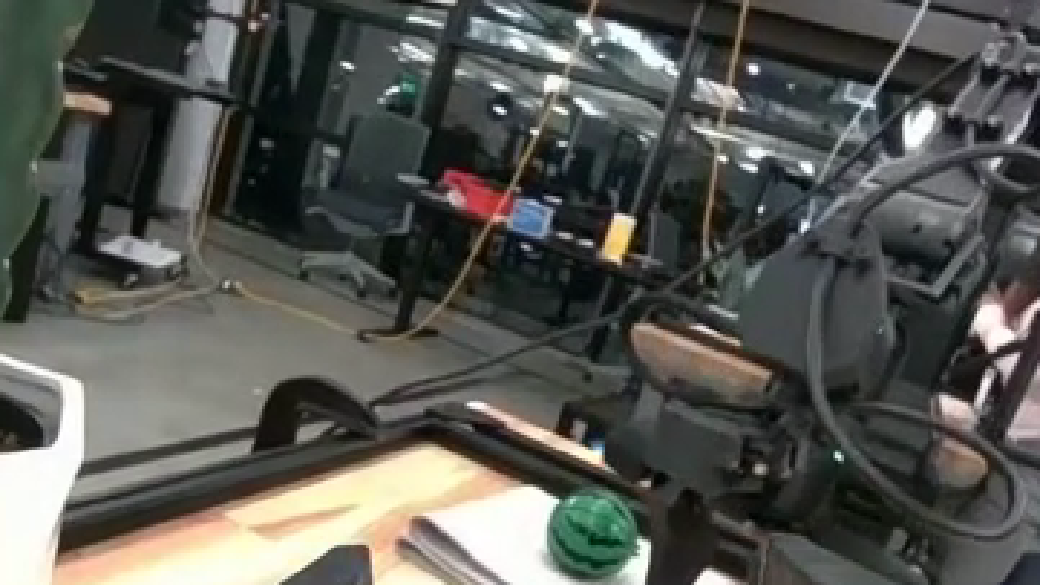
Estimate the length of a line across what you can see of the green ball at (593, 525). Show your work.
Physical size ≈ 5.8 cm
Edges: (593, 491), (593, 577)
Apparent size = 577 − 491 = 86 px
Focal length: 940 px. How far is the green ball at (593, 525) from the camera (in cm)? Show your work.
Distance from the camera = focal length × physical size ÷ apparent size = 940 × 5.8 ÷ 86 = 63.4 cm
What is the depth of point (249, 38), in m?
4.897
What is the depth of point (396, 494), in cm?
70.1
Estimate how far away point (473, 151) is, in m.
4.781
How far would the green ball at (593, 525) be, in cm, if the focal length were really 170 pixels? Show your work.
Distance from the camera = focal length × physical size ÷ apparent size = 170 × 5.8 ÷ 86 = 11.5 cm
